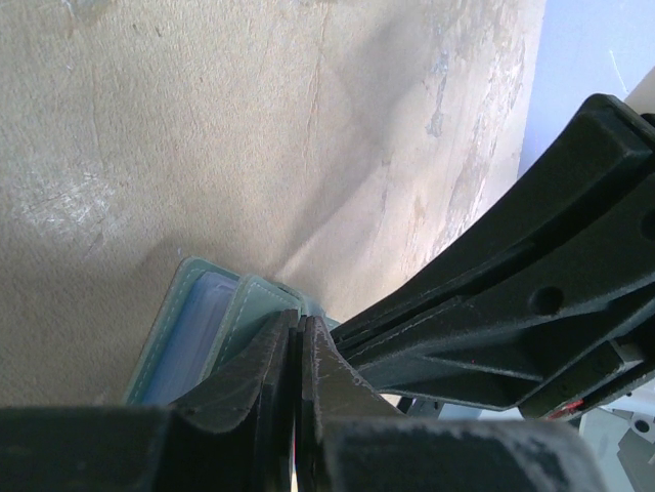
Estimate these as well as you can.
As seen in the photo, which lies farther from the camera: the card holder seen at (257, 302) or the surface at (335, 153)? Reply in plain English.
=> Seen from the camera, of the card holder seen at (257, 302) and the surface at (335, 153) the further one is the surface at (335, 153).
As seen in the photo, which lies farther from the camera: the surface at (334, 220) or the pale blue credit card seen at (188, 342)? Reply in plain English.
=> Seen from the camera, of the surface at (334, 220) and the pale blue credit card seen at (188, 342) the further one is the surface at (334, 220).
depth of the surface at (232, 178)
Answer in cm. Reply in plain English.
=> From where the picture was taken, the surface at (232, 178) is about 15 centimetres away.
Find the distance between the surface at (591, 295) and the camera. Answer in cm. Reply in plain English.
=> The surface at (591, 295) lies at roughly 12 centimetres from the camera.
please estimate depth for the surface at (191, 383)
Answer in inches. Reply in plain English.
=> The surface at (191, 383) sits 5 inches from the camera.
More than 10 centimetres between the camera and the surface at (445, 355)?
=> Yes
